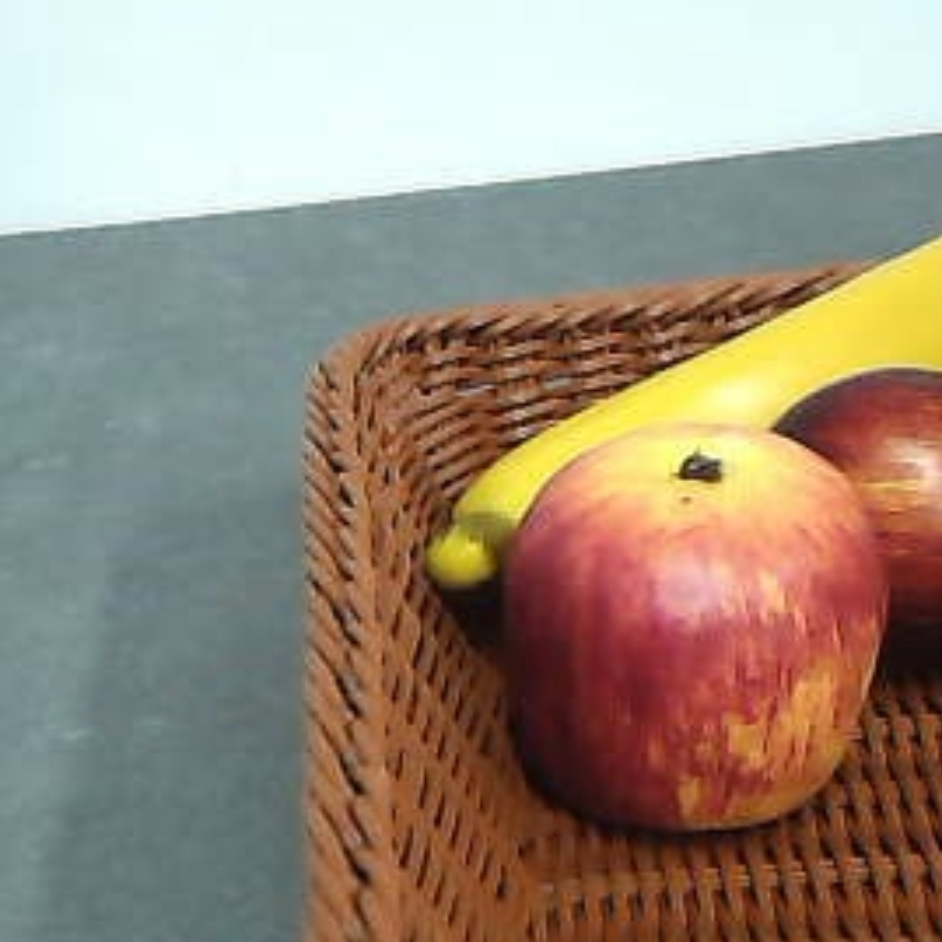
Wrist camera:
width (the red-and-yellow apple located at <691, 583>) ... 6.5cm.
the red-and-yellow apple located at <691, 583> depth from viewpoint ... 26.6cm.
